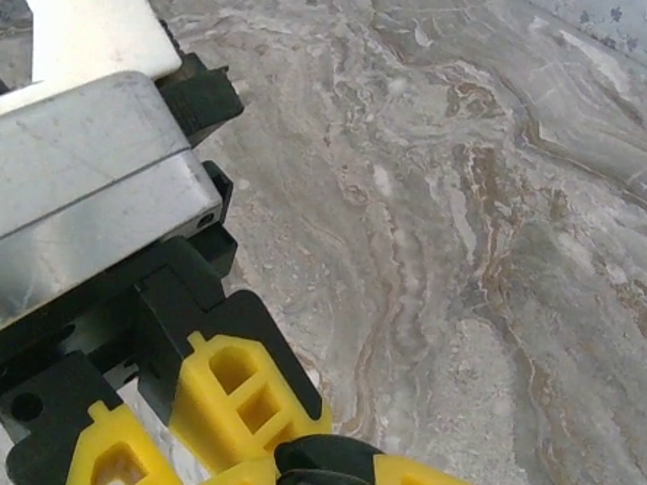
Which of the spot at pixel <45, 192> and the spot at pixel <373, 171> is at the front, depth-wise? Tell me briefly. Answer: The spot at pixel <45, 192>.
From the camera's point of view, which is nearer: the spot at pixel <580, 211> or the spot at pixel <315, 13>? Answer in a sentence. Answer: The nearer one is the spot at pixel <580, 211>.
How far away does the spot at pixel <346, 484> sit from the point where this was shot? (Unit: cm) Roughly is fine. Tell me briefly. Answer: Maybe 9 centimetres.
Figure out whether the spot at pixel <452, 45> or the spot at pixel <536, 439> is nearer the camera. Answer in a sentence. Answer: The spot at pixel <536, 439> is closer.
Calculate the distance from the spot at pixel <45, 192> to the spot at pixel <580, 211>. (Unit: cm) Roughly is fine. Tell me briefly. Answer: Best guess: 44 centimetres.
